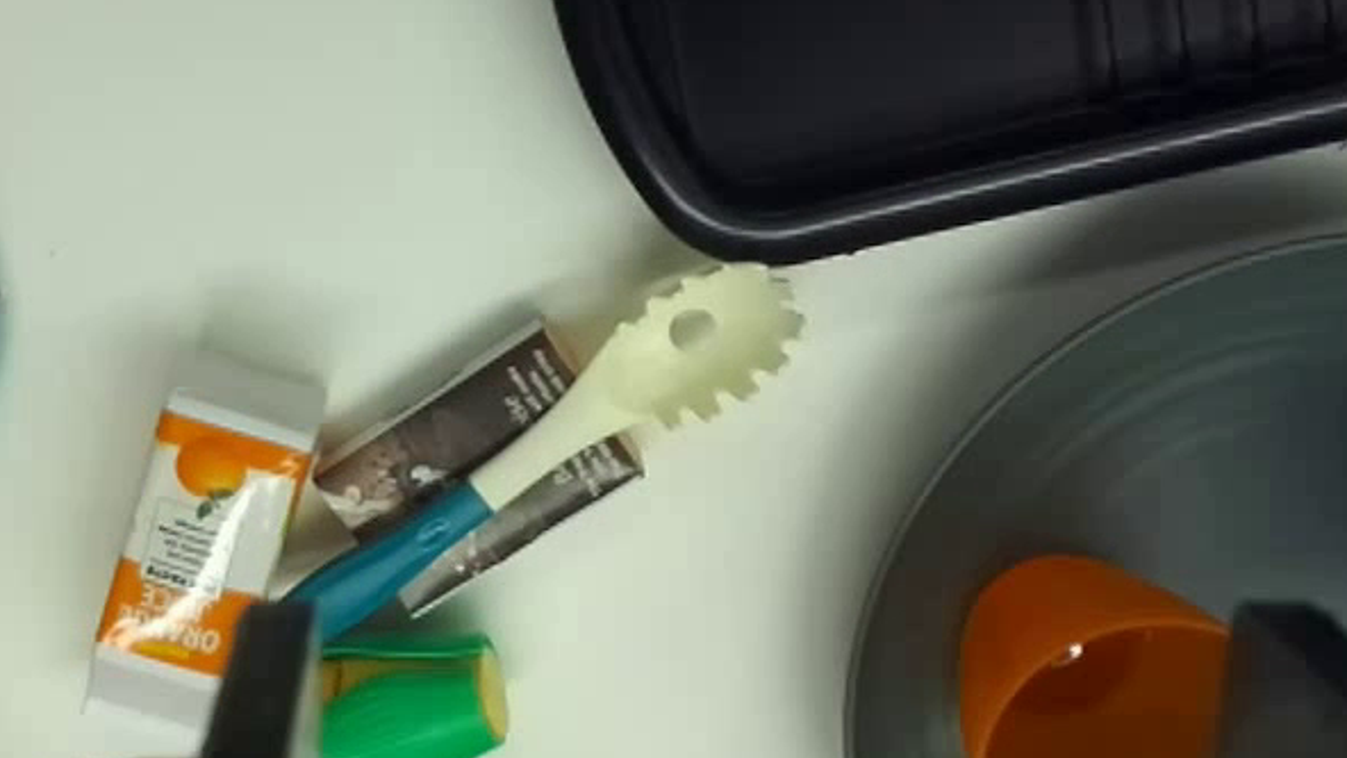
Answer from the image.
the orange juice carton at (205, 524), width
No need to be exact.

4cm.

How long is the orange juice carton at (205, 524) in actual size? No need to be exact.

10cm.

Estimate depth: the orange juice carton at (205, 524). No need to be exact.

42cm.

